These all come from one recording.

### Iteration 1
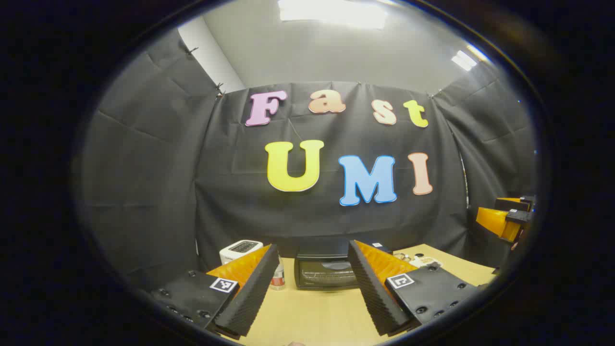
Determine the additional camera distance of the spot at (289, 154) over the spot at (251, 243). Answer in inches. The spot at (289, 154) is farther by 10.5in.
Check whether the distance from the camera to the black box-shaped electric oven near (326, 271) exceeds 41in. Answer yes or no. no
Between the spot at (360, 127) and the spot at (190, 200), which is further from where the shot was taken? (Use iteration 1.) The spot at (360, 127).

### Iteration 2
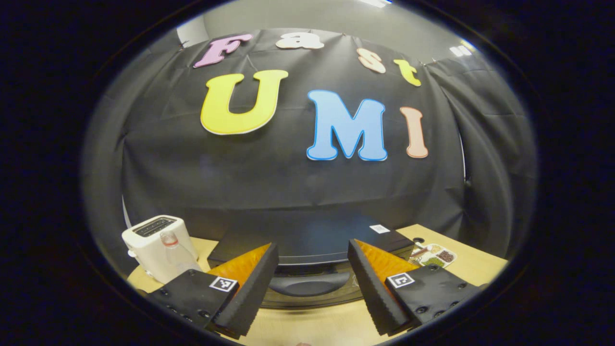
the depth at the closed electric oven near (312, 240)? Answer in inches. Approximately 9.8in.
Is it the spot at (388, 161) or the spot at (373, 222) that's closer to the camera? Closer: the spot at (373, 222)
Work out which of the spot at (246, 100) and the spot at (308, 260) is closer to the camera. The spot at (308, 260) is in front.

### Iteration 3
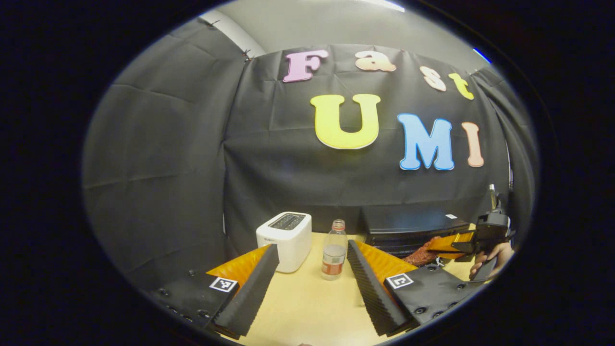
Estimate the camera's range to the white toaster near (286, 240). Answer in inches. I'd say 14.5in.
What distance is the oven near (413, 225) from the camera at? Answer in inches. Around 13.1in.

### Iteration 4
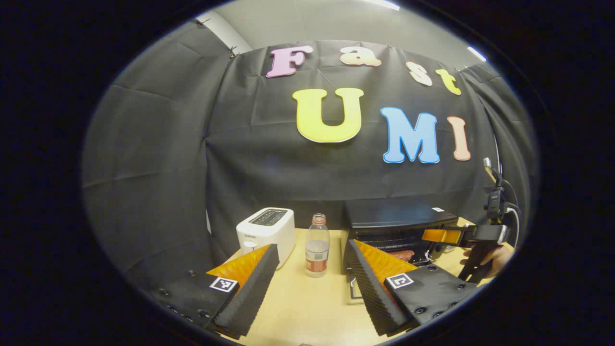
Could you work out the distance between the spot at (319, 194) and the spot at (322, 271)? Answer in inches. About 15.8in, straight-line.
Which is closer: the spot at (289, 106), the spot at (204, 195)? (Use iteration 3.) Pretty sure it's the spot at (204, 195).
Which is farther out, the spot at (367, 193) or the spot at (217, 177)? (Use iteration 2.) Probably the spot at (367, 193).
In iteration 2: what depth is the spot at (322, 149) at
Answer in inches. The spot at (322, 149) sits about 21.4in away.
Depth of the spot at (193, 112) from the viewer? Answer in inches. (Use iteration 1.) The depth is 30.6in.
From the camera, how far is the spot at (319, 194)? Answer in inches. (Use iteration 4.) 27.5in, roughly.
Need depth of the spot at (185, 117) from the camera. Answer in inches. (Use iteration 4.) Estimated at 20.4in.
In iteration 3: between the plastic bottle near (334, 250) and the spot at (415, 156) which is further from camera Farther: the spot at (415, 156)
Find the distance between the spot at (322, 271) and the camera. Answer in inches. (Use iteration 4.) It's about 14.1in away.
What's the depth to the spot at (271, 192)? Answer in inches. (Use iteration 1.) I'd estimate 33.6in.
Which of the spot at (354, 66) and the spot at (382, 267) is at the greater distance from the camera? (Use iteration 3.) Looks like the spot at (354, 66).
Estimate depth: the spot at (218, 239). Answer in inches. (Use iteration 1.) Around 30.3in.
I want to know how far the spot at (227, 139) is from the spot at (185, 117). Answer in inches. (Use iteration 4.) My estimate is 10.9in.
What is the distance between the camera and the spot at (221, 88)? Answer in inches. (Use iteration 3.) Depth: 26.0in.
